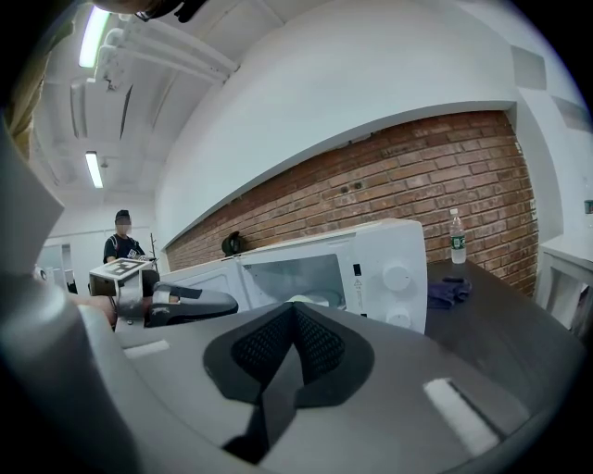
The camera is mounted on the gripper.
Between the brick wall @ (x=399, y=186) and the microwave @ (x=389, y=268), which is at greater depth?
the brick wall
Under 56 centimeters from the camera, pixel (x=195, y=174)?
no
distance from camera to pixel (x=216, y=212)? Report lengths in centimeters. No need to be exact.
approximately 129 centimeters
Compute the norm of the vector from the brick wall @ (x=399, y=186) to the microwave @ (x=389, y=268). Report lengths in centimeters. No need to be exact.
approximately 59 centimeters
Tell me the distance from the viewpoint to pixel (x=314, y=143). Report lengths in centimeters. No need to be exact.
approximately 60 centimeters
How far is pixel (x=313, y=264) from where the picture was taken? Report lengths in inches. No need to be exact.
approximately 22 inches
